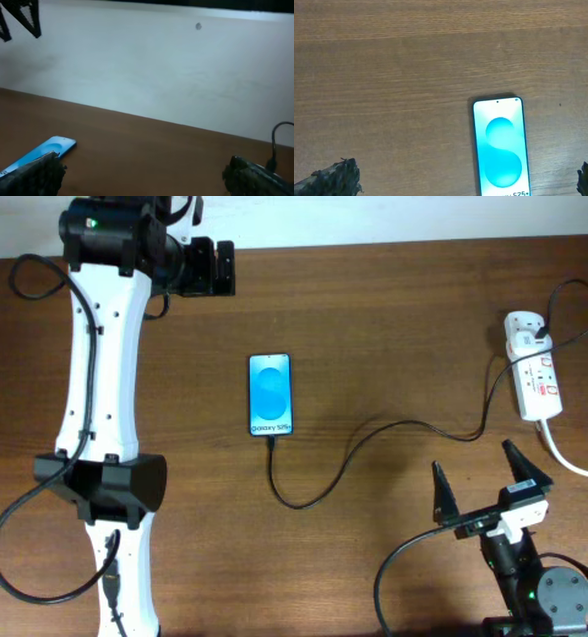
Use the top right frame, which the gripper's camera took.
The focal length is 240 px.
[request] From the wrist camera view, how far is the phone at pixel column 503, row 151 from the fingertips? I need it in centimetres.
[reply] 26.7
